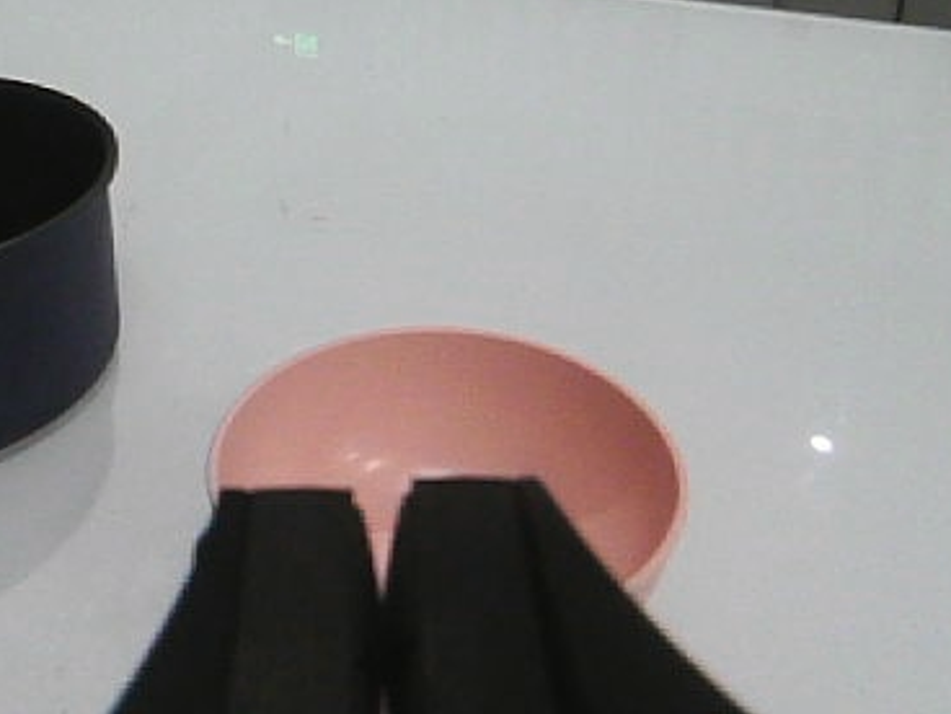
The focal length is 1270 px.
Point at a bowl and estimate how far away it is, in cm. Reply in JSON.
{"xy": [373, 415], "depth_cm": 41.4}
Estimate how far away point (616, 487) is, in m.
0.381
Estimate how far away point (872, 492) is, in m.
0.440
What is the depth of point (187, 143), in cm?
68.1
